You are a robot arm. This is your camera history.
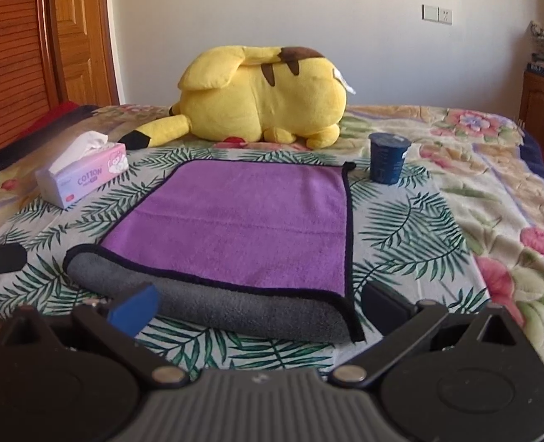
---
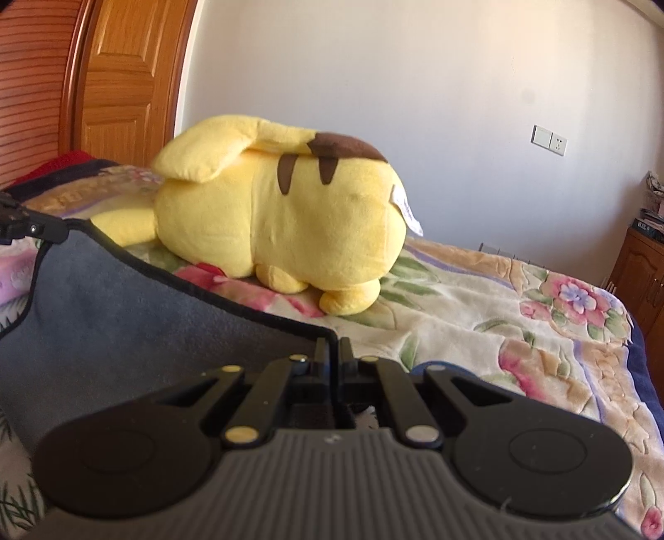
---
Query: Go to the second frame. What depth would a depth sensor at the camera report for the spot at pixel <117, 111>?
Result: Approximately 42.1 inches.
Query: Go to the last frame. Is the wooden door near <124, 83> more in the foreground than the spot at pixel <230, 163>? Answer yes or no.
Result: No.
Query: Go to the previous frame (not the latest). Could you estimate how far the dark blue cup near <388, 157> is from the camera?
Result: Roughly 17.0 inches from the viewpoint.
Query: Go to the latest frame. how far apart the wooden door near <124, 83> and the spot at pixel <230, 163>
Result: approx 52.7 inches
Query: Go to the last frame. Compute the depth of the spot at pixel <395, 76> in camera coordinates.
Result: Depth: 44.1 inches.
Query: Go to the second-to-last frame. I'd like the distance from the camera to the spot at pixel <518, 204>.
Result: 17.1 inches from the camera.
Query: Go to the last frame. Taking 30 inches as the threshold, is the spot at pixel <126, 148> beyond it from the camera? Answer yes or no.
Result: Yes.
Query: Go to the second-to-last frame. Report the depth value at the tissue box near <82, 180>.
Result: Depth: 16.9 inches.
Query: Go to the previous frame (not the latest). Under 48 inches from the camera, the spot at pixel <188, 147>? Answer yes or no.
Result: Yes.
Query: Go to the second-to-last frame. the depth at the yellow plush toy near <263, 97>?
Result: The yellow plush toy near <263, 97> sits about 24.9 inches away.
